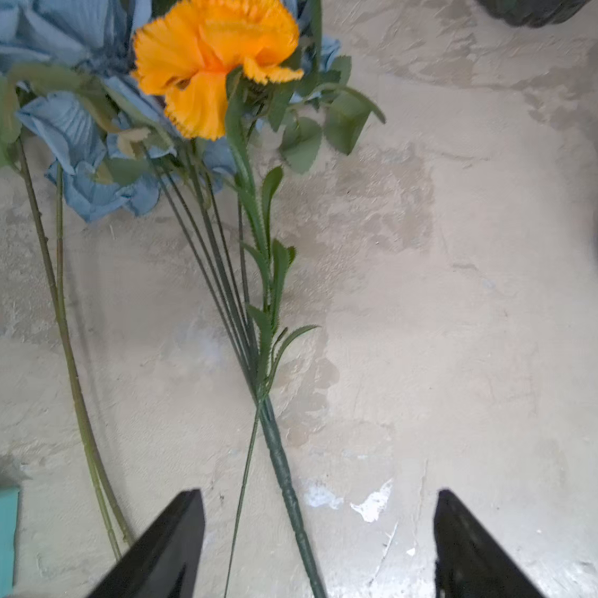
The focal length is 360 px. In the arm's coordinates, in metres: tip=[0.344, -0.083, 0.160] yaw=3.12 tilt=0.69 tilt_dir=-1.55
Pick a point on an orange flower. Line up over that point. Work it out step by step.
Orange flower: at (210, 59)
Going straight down, the gripper lands at: (318, 440)
Offset right in the image ≈ -0.041 m
Offset up in the image ≈ 0.156 m
Image right, in the arm's axes = (cos(yaw), sin(yaw)) = (cos(3.12), sin(3.12)) = (-1.000, 0.022)
Image up, in the arm's axes = (-sin(yaw), cos(yaw)) = (-0.022, -1.000)
Move = offset right × image right + offset up × image up = -0.041 × (-1.000, 0.022) + 0.156 × (-0.022, -1.000) = (0.038, -0.157) m
Goal = tip + move = (0.344, -0.083) + (0.038, -0.157) = (0.382, -0.240) m
Distance to move = √(0.038² + (-0.157)²) = 0.162 m
Lined up already (within 0.02 m)? 0.162 ≥ 0.02, so no
